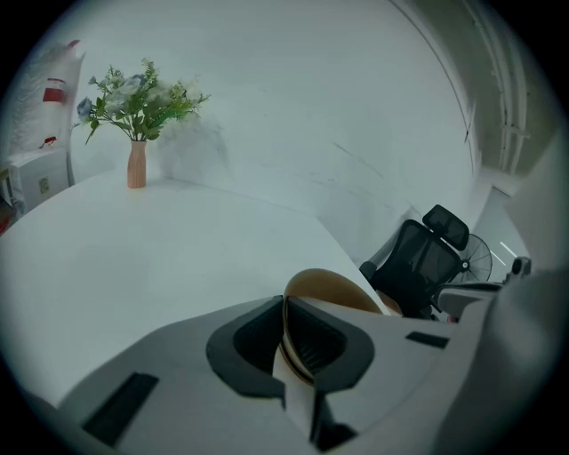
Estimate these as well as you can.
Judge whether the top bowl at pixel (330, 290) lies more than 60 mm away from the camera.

Yep.

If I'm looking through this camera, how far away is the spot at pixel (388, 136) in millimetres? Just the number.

449

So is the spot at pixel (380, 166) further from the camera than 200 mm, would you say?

Yep.

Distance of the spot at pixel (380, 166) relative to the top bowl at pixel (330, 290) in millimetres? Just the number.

671

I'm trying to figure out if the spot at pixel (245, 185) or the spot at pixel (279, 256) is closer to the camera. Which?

spot at pixel (279, 256)

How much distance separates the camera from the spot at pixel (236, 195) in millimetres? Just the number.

469

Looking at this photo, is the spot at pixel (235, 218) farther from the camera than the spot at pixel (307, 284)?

Yep.

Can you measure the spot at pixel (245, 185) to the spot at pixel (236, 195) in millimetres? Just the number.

48

